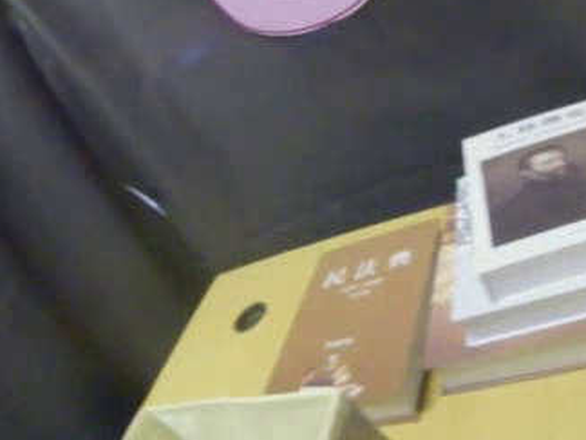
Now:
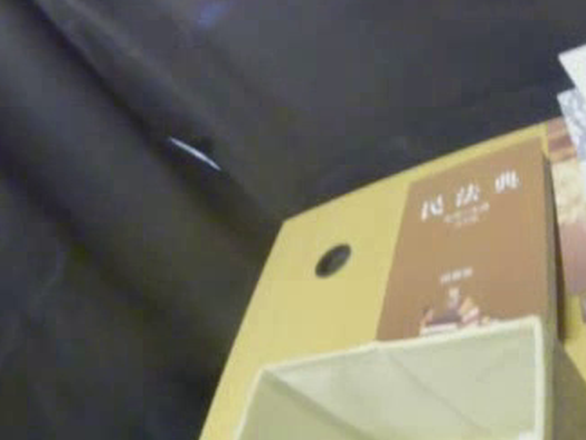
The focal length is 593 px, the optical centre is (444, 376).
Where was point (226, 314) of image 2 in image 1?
[153, 355]
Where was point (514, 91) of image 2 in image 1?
[438, 167]
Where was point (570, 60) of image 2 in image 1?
[470, 146]
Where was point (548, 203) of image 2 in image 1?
[427, 283]
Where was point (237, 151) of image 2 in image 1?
[181, 204]
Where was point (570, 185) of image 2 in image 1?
[449, 267]
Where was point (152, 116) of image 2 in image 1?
[111, 160]
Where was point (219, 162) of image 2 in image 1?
[167, 211]
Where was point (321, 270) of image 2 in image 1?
[238, 325]
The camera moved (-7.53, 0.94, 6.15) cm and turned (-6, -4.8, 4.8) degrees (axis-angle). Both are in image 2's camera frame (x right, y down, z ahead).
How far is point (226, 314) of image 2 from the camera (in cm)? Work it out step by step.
Match in image 1: (153, 355)
Lens distortion: too large to triangulate
Depth by eye: about 95.9 cm
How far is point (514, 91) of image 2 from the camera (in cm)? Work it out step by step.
Match in image 1: (438, 167)
Lens distortion: too large to triangulate
Depth by eye: about 77.4 cm
